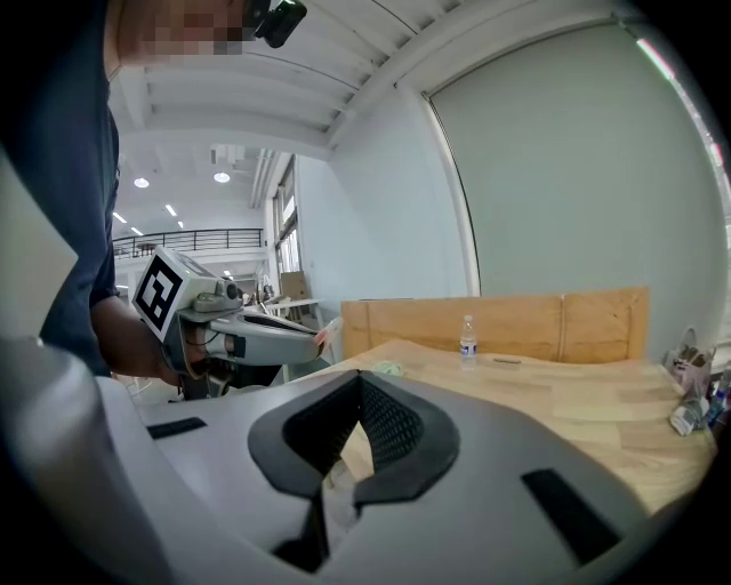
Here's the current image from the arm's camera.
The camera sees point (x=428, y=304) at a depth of 99 centimeters.
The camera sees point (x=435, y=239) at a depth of 95 centimeters.
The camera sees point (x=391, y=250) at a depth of 125 centimeters.
